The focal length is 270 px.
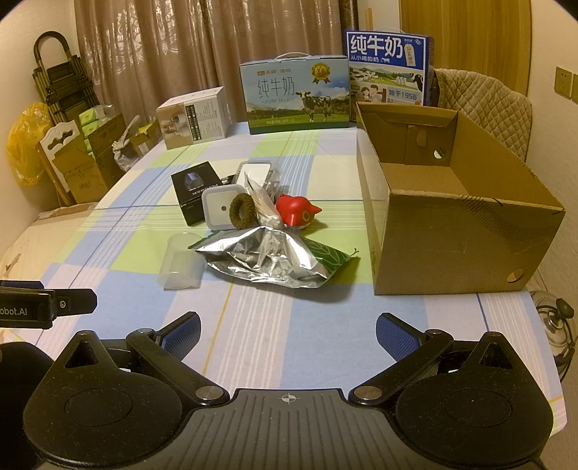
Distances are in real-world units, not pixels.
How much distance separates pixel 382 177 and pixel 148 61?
1.86 meters

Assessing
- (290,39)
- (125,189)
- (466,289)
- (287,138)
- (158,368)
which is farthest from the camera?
(290,39)

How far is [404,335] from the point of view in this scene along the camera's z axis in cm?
9.5

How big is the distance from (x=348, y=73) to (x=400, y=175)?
325 mm

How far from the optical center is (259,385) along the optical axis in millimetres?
230

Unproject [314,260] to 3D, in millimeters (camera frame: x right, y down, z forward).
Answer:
(26, 9, 268)

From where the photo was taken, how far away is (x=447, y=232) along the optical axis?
21.4 cm

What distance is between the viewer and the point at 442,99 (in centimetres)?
59.9

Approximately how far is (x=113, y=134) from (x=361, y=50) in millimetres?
1258

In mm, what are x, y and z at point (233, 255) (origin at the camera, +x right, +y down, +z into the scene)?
(-63, 5, 309)

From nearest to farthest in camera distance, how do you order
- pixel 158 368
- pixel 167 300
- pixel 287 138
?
pixel 158 368
pixel 167 300
pixel 287 138

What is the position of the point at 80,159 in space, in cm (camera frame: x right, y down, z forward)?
(-102.1, -44.8, 98.4)

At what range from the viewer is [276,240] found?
0.984 ft

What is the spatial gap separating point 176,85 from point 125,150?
66.4cm

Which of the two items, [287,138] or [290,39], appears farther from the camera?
[290,39]

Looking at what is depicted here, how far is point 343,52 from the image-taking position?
1181mm

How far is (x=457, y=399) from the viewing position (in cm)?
4.8

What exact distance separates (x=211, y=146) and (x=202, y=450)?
2.404ft

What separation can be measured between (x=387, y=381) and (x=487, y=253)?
24.2 cm

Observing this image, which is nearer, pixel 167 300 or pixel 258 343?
pixel 258 343

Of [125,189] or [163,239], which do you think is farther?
[125,189]

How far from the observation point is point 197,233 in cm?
41.1

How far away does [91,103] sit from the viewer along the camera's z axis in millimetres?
1417
